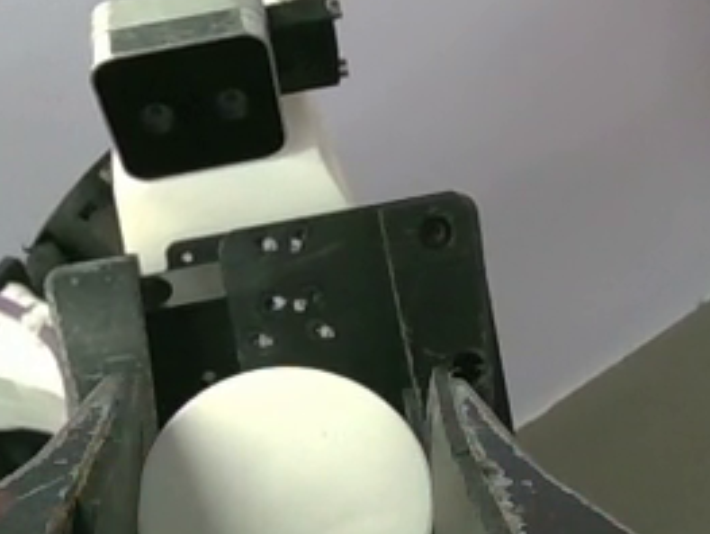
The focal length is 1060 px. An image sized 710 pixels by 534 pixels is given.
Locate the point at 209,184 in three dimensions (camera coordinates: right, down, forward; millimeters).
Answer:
(-36, -21, 263)

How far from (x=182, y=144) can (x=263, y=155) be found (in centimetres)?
2.1

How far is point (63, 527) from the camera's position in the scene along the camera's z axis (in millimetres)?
91

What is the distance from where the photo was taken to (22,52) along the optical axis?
2.284 feet

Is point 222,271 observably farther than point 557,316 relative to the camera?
No

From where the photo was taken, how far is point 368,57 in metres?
0.758

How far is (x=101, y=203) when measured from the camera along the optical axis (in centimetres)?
32.0

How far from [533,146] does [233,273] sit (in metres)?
0.601

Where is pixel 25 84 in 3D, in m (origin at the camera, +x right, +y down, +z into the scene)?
(-0.222, -0.123, 0.705)

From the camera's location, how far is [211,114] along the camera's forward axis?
0.251 metres

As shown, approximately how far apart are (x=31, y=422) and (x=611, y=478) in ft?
1.445

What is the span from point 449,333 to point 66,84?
0.539 m

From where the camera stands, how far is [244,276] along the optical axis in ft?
0.824

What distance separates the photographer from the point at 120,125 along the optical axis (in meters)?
0.249

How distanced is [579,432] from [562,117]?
24.5cm

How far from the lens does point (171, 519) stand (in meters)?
0.128

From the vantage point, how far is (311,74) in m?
0.261

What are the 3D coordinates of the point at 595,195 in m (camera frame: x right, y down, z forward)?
(0.192, -0.058, 0.854)
